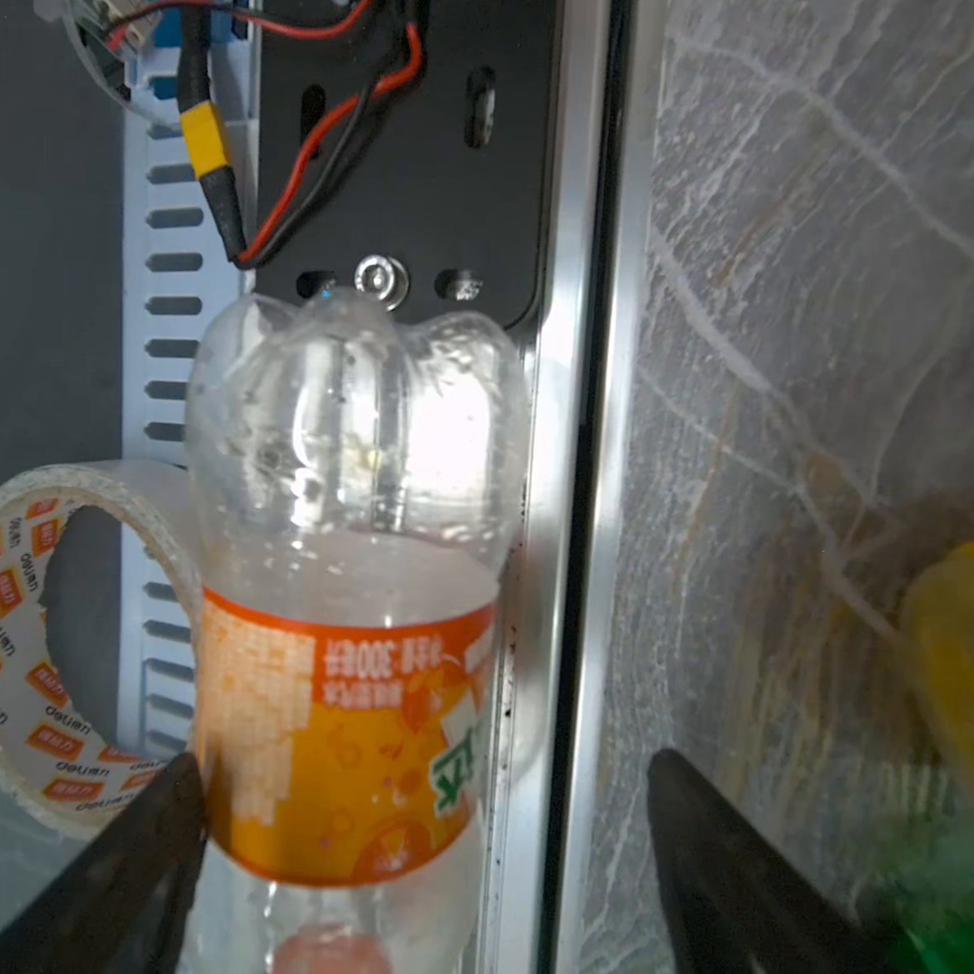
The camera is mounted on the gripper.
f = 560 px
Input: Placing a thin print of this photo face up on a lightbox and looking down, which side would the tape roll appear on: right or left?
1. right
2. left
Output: 2. left
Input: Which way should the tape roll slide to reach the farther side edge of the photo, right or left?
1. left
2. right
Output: 2. right
